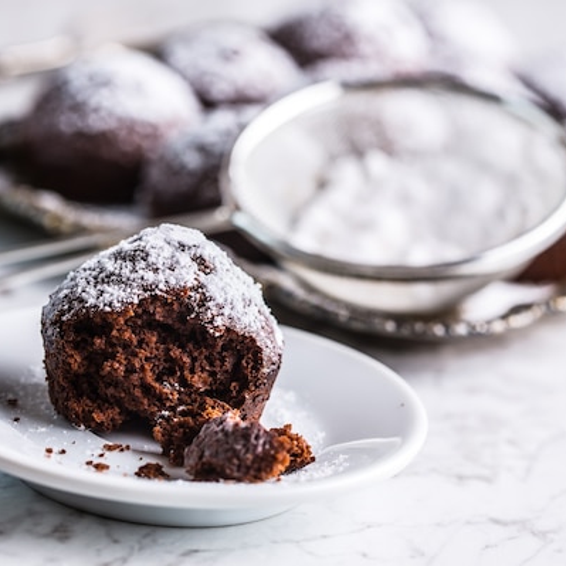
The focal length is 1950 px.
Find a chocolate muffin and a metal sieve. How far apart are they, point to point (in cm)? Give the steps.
Chocolate muffin: at (161, 338), depth ≈ 54.4 cm
Metal sieve: at (321, 138), depth ≈ 72.2 cm
Offset across the image ≈ 8.0 cm
Depth offset = 72.2 − 54.4 = 17.8 cm
Distance = √(offset across the image² + depth offset²) = √(8.0² + 17.8²) = 19.5 cm
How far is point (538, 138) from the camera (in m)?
0.72
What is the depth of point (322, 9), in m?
0.85
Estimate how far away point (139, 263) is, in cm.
54.0
